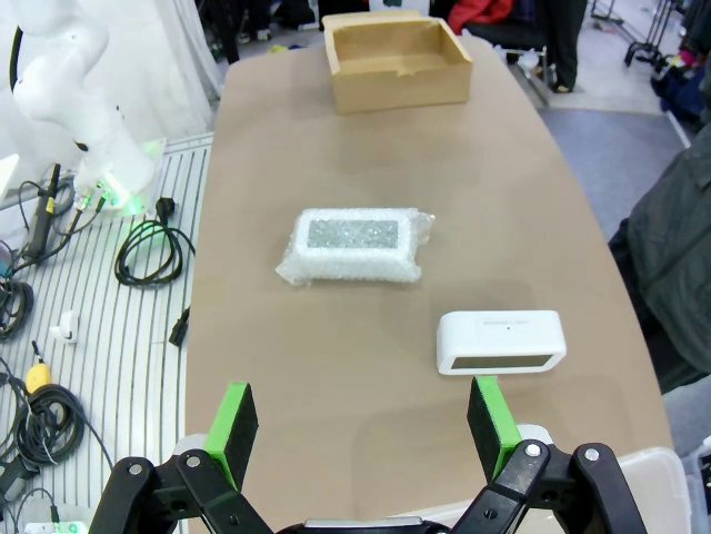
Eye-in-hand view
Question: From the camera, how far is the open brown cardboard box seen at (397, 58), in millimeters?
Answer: 764 millimeters

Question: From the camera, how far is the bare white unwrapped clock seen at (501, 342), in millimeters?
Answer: 386 millimeters

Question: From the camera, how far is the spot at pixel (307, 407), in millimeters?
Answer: 437 millimeters

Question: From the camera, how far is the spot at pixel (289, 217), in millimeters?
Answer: 570 millimeters

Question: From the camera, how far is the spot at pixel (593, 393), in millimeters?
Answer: 416 millimeters

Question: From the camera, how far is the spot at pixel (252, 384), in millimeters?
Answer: 453 millimeters

